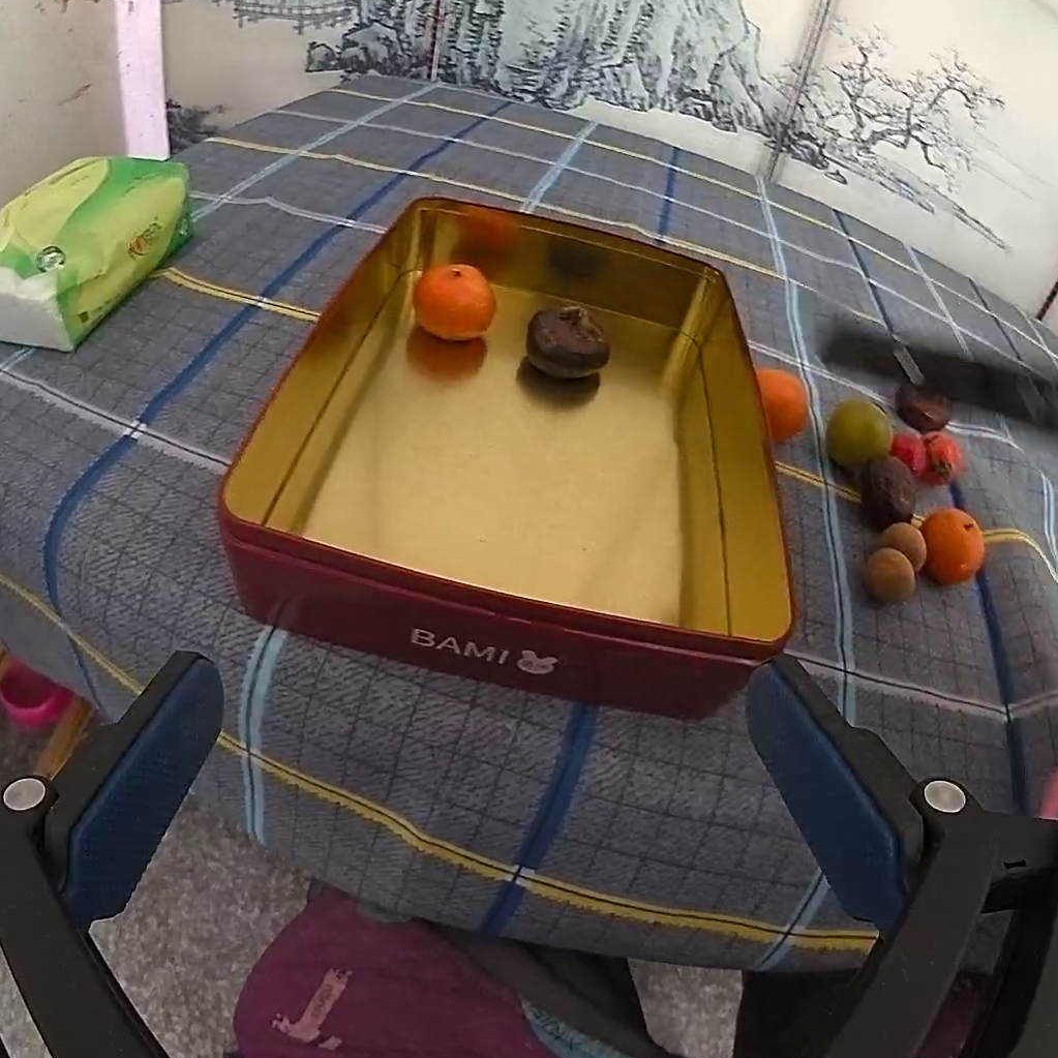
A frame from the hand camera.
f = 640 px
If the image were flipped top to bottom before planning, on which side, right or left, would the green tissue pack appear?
left
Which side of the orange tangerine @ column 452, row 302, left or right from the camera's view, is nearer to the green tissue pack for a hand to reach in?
left
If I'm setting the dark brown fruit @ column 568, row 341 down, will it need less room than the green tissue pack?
yes
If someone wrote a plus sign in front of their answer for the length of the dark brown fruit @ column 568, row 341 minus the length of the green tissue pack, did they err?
yes
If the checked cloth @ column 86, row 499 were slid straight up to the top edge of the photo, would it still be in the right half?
no
